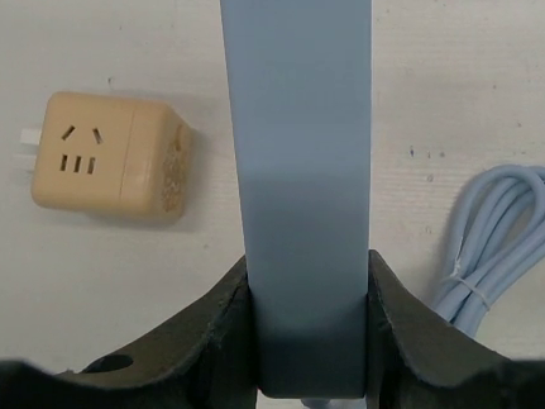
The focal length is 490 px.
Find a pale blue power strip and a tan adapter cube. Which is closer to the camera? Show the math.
Pale blue power strip: at (295, 95), depth ≈ 9.0 cm
Tan adapter cube: at (109, 156), depth ≈ 22.6 cm
Comparison: 9.0 < 22.6
Answer: pale blue power strip
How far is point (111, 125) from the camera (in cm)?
22.9
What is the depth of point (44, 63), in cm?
28.9
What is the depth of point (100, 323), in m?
0.269
